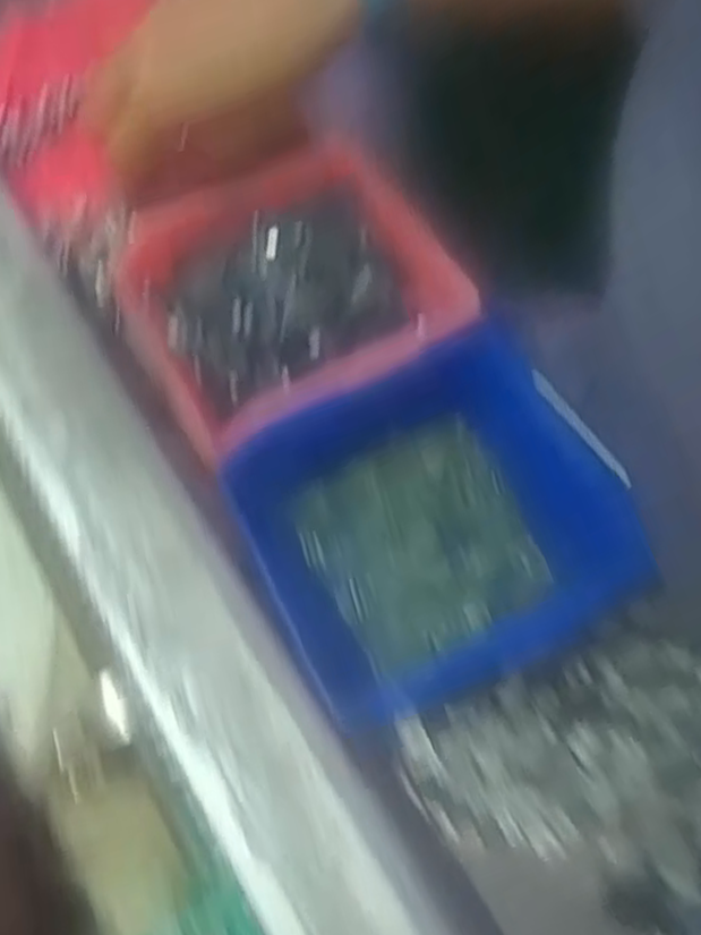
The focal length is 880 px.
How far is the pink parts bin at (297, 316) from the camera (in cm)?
41.8
